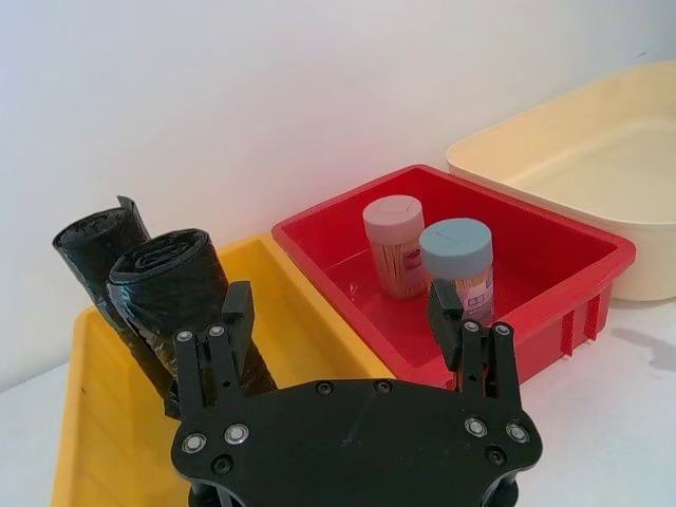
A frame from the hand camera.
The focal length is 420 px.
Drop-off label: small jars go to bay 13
Say which is nearer to the lens: the slimmer roll at (93, 246) or point (31, 78).
Answer: slimmer roll at (93, 246)
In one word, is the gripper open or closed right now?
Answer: Open
Please determine how far apart point (282, 470) and point (31, 78) are. [cm] Number only.
Answer: 37.8
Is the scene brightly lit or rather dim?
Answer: Brightly lit
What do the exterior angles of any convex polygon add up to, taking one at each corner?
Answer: They always add up to 360 degrees.
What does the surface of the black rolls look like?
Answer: It looks wrinkled and slightly shiny, like crinkled plastic.
how far is it the slimmer roll at (93, 246) to point (418, 203)
[cm] Number only.
Answer: 24.8
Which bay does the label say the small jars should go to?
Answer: Bay 13
